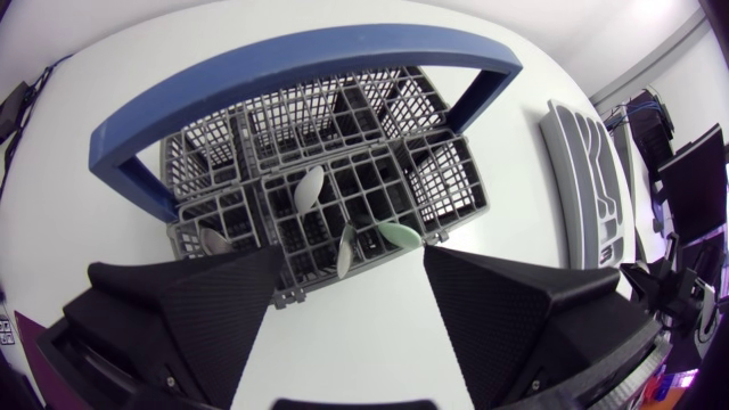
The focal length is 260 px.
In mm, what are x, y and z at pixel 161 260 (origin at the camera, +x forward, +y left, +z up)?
(220, 214, -83)

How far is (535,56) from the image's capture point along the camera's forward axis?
1.645 ft

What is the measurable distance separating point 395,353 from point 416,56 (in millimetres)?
284

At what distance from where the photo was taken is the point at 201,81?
6.0 cm

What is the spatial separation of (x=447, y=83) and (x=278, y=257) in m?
0.379

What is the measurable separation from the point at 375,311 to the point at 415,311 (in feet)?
0.154

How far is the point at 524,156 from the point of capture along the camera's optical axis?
365 millimetres

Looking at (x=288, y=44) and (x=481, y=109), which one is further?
(x=481, y=109)

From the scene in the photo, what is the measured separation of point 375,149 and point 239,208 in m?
0.096

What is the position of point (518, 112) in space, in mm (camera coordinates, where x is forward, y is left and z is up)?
(398, -308, 138)

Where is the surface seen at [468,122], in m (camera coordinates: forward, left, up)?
(0.173, -0.085, 0.047)

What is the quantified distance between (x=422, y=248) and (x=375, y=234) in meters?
0.147

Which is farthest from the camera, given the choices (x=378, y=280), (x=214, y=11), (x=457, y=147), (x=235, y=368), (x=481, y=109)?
(x=214, y=11)

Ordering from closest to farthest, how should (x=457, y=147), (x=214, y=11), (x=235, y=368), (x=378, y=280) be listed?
(x=235, y=368)
(x=457, y=147)
(x=378, y=280)
(x=214, y=11)

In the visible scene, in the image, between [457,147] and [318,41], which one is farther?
[457,147]

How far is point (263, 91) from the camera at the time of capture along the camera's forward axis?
0.223 feet

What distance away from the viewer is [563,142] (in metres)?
0.336

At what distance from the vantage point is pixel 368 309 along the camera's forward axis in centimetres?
25.2

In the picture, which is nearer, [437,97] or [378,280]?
[437,97]

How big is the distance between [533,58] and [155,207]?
0.770 m

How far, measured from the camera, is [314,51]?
0.220 feet

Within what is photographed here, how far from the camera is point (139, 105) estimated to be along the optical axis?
0.057 metres

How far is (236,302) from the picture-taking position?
0.220 ft
